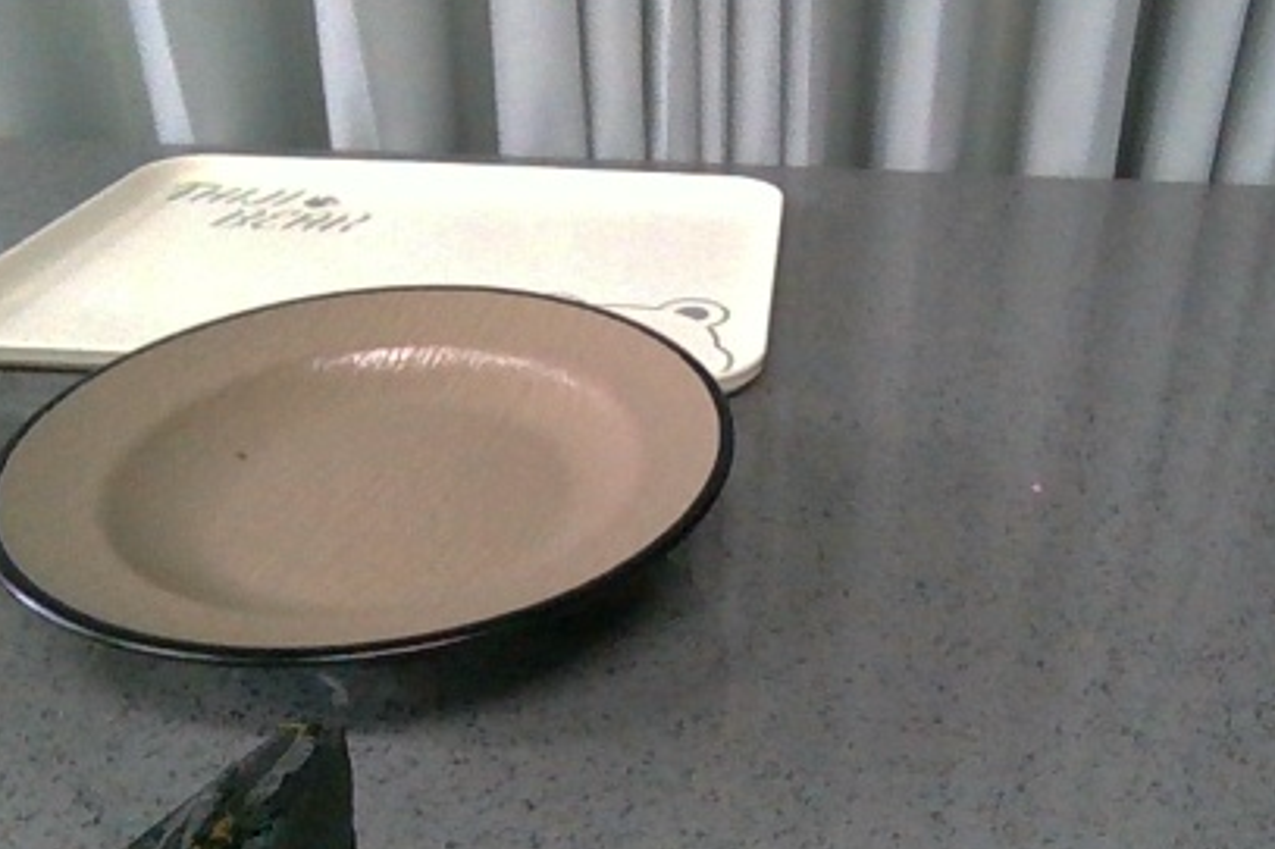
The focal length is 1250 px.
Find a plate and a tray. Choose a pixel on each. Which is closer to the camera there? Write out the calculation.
Plate: pixel (371, 474), depth ~ 41.9 cm
Tray: pixel (198, 239), depth ~ 65.8 cm
Depths: 41.9 < 65.8
Closer to the camera: plate
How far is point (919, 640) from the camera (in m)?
0.38
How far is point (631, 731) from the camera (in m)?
0.34
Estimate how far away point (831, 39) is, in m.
0.77
